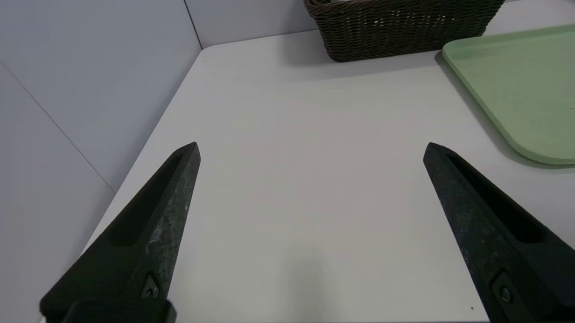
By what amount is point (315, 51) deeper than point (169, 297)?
284 mm
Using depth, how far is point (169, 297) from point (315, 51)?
444 mm
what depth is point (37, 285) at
272 mm
